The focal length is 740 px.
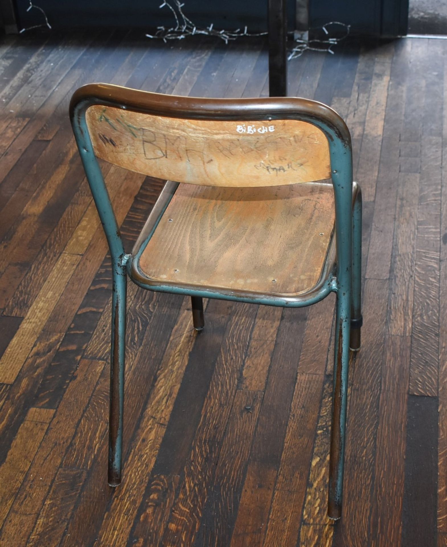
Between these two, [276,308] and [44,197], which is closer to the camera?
[276,308]

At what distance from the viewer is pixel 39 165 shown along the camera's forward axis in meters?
2.44

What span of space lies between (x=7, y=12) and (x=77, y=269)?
1.81 metres

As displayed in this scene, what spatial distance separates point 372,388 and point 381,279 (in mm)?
379

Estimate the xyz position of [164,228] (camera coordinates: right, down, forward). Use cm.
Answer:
(-11, -8, 134)

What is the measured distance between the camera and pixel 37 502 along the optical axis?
1.42 meters

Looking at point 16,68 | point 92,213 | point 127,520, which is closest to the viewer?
point 127,520

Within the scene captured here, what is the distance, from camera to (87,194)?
2.29 metres

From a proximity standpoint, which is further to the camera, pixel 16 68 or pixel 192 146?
pixel 16 68

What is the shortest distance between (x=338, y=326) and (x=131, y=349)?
66 cm

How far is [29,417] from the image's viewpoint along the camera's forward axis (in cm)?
159

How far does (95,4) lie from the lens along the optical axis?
3.27m

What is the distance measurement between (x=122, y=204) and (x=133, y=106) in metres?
1.29

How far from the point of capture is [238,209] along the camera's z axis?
1377 millimetres

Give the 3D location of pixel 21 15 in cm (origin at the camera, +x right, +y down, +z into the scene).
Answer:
(-91, -116, 333)

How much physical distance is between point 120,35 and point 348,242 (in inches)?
94.8

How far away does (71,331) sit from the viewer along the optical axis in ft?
5.94

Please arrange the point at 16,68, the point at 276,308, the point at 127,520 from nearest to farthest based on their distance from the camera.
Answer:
the point at 127,520, the point at 276,308, the point at 16,68

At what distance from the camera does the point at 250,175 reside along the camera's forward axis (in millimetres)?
1032

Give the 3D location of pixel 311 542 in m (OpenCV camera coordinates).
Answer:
(0.16, 0.49, 1.34)

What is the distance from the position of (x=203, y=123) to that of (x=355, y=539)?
825 millimetres

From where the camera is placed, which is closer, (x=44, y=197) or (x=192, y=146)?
(x=192, y=146)

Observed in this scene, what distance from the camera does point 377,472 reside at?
145cm
